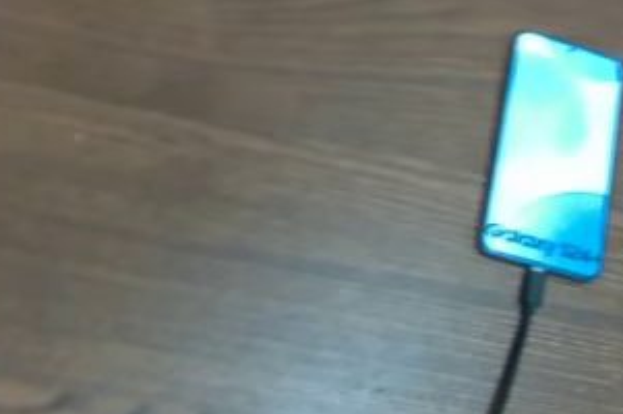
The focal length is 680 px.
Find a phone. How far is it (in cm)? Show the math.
Pixel: (553, 170)
Edge pixels: (498, 146), (612, 166)
Size in the image = sqrt((612 - 498)**2 + (166 - 146)**2) = 116 px
Physical size ~ 7.4 cm
Distance = focal length * physical size / size in the image = 680 * 7.4 / 116 = 43.4 cm
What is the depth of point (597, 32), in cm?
45.3
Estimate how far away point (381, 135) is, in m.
0.403
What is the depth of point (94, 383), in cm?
33.7
